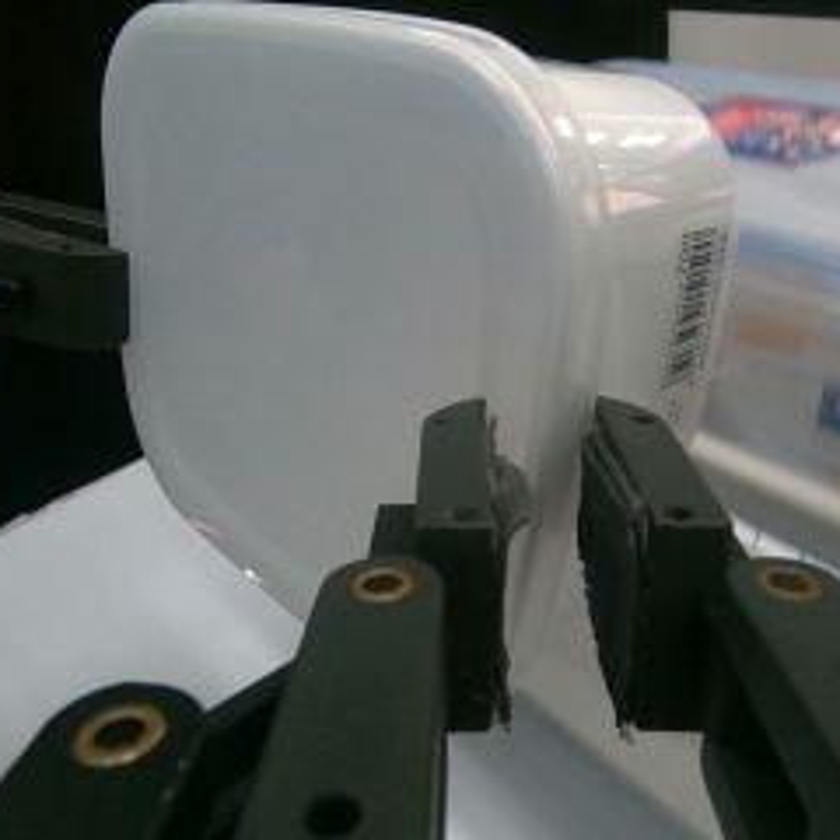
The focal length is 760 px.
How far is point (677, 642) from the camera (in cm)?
7.6
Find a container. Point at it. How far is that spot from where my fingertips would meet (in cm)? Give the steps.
Where the fingertips would meet: pixel (531, 463), depth ≈ 11.2 cm
Container: pixel (418, 215), depth ≈ 11.7 cm
Forward = object depth - fingertip depth = 11.7 - 11.2 = 0.5 cm
Right of the fingertips ≈ -1.7 cm
Down from the fingertips ≈ -3.8 cm
Total distance = sqrt(forward^2 + right^2 + down^2) = sqrt(0.5^2 + (-1.7)^2 + (-3.8)^2) = 4.2 cm
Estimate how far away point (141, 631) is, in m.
0.44
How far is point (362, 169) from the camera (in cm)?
12.4
